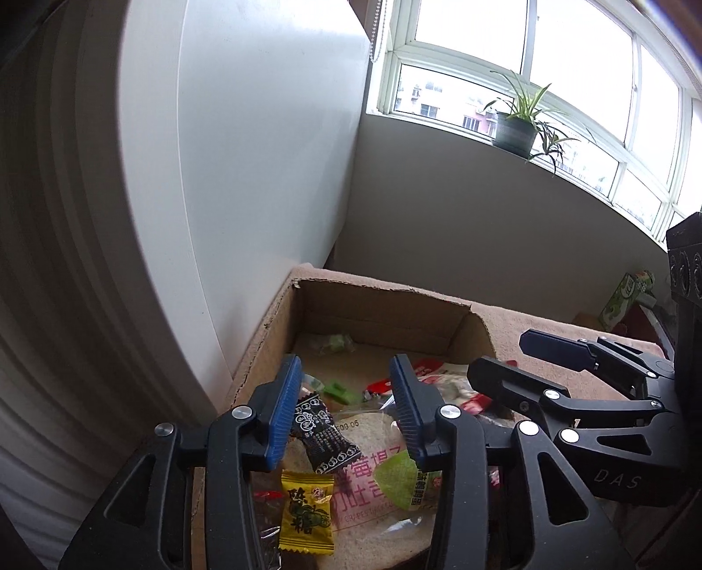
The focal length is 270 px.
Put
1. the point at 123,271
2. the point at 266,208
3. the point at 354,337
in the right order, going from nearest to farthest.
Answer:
the point at 123,271 < the point at 266,208 < the point at 354,337

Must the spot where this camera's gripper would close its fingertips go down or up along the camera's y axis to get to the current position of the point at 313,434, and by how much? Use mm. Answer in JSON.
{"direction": "down", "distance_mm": 46}

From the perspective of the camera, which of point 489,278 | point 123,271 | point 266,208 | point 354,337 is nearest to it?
point 123,271

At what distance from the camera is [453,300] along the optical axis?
0.327 meters

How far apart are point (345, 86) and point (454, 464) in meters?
0.513

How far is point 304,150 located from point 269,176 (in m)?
0.098

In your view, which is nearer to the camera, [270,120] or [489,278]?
[270,120]

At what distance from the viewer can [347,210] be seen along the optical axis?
0.758 meters

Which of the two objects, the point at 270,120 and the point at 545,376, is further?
the point at 545,376

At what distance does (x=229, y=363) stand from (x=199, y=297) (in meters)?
0.085

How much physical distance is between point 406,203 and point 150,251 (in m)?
0.702

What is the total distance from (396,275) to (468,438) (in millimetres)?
803

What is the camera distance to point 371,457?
0.133m

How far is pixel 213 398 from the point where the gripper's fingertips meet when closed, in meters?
0.114

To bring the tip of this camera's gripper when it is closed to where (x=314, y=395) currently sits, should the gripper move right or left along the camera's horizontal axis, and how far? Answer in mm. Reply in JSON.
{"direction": "left", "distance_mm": 19}

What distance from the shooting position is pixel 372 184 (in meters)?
0.695

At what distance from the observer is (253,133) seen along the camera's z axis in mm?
165

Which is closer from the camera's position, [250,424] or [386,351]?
[250,424]

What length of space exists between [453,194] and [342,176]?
12.40 inches

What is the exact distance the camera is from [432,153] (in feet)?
2.006

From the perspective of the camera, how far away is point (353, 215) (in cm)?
76.1

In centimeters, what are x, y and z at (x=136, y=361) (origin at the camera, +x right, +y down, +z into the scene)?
(-17.4, 5.8, 17.0)

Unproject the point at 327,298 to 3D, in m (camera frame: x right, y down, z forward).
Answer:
(-0.017, 0.006, 0.236)

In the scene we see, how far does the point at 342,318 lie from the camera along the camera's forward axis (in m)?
0.245

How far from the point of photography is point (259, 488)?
113mm

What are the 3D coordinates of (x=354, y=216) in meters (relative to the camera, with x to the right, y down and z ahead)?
(0.024, -0.218, 0.761)

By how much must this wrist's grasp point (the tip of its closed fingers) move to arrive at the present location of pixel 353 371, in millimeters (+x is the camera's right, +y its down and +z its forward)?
(7, 35, 99)
